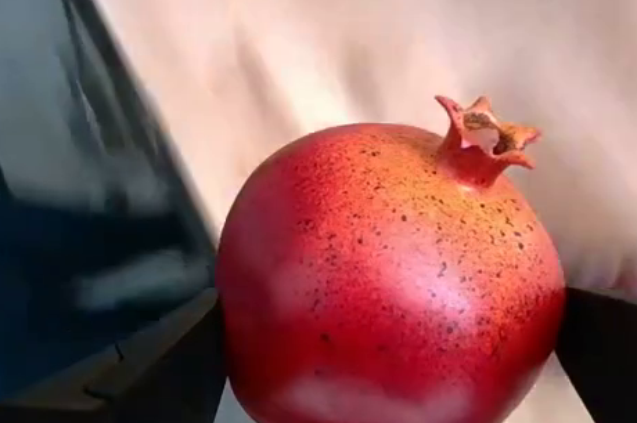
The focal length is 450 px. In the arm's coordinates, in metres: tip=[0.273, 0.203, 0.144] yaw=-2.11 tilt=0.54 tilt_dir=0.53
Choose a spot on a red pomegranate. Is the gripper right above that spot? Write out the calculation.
Red pomegranate: at (391, 296)
Spot straight below the gripper: (387, 304)
Gap right in the picture ≈ 0.013 m
Gap up in the picture ≈ 0.010 m
Picture right, in the arm's axes = (cos(yaw), sin(yaw)) = (cos(-2.11), sin(-2.11)) = (-0.513, -0.858)
Picture up, in the arm's axes = (-sin(yaw), cos(yaw)) = (0.858, -0.513)
Move = gap right · picture right + gap up · picture up = 0.013 · (-0.513, -0.858) + 0.010 · (0.858, -0.513) = (0.002, -0.016) m
Target = tip + move = (0.273, 0.203) + (0.002, -0.016) = (0.275, 0.187) m
Distance to move = √(0.002² + (-0.016)²) = 0.016 m
Lined up (within 0.02 m)? 0.016 < 0.02, so yes
